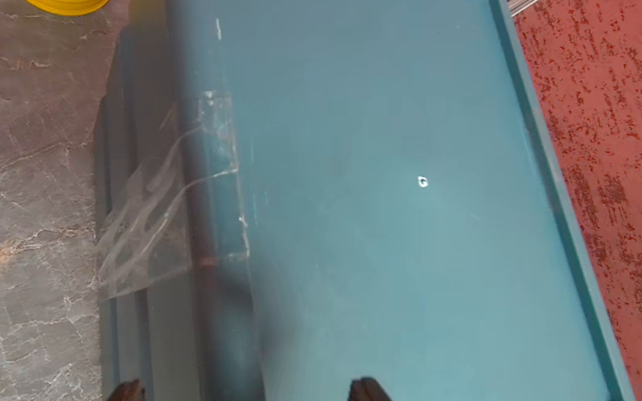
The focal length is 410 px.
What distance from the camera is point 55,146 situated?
0.282 metres

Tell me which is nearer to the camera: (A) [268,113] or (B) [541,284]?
(A) [268,113]

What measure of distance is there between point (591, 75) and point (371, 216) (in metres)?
0.715

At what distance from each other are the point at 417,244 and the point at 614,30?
709mm

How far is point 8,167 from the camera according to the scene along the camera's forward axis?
260mm

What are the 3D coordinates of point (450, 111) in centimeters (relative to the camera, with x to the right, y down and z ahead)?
(5.4, -3.7, 18.9)

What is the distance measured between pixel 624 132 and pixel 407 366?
2.279 ft

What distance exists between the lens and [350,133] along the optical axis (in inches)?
5.95

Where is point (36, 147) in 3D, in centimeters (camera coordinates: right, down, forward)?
(-21.4, -3.7, 27.4)

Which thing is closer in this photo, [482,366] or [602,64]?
[482,366]

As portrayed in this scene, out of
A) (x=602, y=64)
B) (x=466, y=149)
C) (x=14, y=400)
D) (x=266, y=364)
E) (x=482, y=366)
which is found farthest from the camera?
(x=602, y=64)

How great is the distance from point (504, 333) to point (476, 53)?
0.391 ft

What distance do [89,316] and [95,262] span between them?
35mm

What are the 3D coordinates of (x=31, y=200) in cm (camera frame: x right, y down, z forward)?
(-21.0, 0.1, 26.6)

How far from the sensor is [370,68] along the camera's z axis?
0.543 feet

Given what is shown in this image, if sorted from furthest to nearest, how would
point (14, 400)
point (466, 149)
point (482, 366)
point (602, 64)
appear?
1. point (602, 64)
2. point (14, 400)
3. point (466, 149)
4. point (482, 366)

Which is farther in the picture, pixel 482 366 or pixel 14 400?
pixel 14 400

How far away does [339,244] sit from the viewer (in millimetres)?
137

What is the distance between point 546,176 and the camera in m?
0.215

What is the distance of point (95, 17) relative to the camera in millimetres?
319

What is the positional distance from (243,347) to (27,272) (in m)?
0.236

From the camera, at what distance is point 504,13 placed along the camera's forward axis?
0.745ft

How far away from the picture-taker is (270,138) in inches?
5.12
